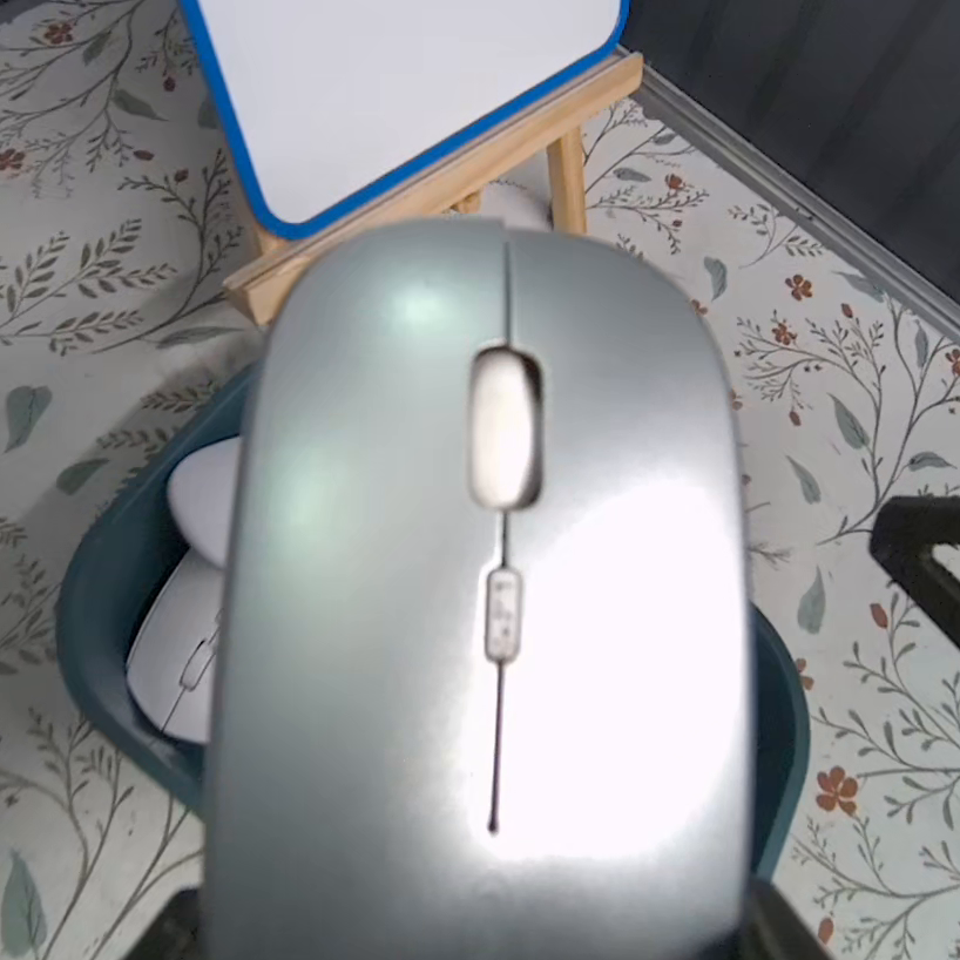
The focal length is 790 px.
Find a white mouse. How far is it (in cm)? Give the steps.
Pixel: (205, 479)
Edge pixels: (193, 549), (207, 446)
Span in the image = √((207 − 193)² + (549 − 446)²) = 104 px
True span ≈ 3.7 cm
Depth = focal length × true span / span in the image = 790 × 3.7 / 104 = 28.1 cm
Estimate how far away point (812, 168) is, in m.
0.52
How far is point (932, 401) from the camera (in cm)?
42.6
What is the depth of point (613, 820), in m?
0.08
